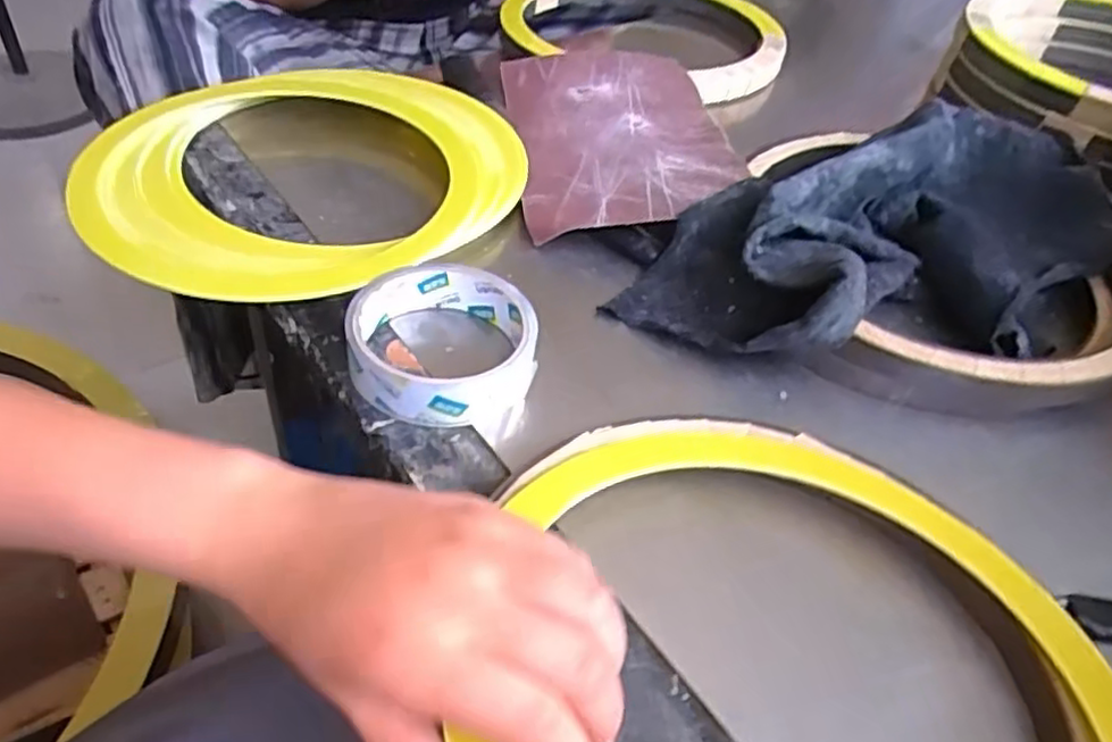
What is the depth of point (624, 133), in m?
0.505
